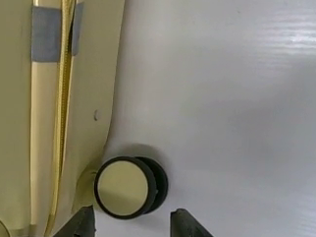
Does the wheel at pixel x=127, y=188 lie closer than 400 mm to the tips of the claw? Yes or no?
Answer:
Yes.
